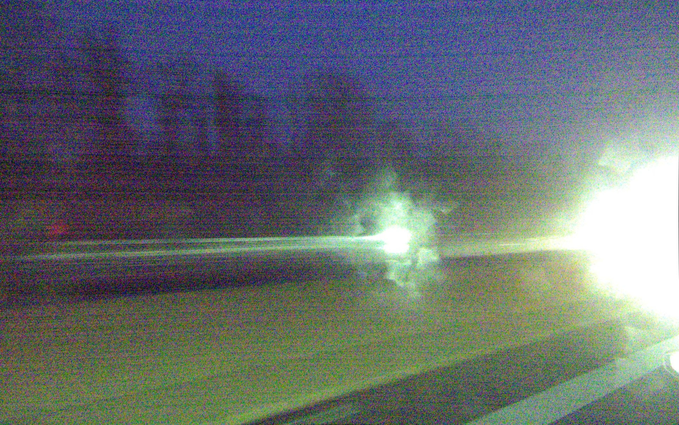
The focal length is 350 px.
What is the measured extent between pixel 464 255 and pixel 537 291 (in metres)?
1.66

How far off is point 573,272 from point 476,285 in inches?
83.7

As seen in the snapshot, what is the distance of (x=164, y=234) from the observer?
33327 mm

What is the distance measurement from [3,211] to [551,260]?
3913 centimetres

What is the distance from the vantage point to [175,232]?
3369 centimetres

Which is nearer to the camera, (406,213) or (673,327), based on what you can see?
(673,327)

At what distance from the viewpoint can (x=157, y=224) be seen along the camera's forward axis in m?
34.1

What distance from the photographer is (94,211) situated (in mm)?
32508

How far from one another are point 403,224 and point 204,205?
28.7m

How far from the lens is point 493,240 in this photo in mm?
6331

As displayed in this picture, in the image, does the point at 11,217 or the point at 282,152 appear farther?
the point at 282,152

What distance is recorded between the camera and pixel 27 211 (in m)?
29.4

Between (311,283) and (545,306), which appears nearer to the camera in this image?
(311,283)

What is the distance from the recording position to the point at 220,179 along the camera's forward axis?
4056 centimetres

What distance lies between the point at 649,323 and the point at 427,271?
386cm

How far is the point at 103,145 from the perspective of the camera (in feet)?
143

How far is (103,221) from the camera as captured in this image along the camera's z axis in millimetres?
32066

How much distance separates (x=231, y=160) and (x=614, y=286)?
128 ft

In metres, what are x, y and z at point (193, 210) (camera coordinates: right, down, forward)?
(-16.21, -0.52, 38.13)

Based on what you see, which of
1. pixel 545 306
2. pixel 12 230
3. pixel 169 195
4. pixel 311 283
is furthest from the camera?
pixel 169 195

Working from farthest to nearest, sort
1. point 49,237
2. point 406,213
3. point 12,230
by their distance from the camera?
point 406,213, point 12,230, point 49,237

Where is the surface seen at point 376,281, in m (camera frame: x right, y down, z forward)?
(0.35, 0.63, 3.48)

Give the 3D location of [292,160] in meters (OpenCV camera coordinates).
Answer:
(-6.32, -6.71, 44.36)
